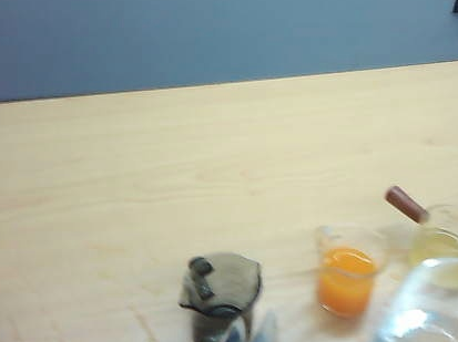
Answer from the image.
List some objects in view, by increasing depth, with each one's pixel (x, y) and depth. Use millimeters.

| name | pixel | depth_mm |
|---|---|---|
| glass of orange juice | [352, 257] | 444 |
| brown wooden handle | [397, 197] | 509 |

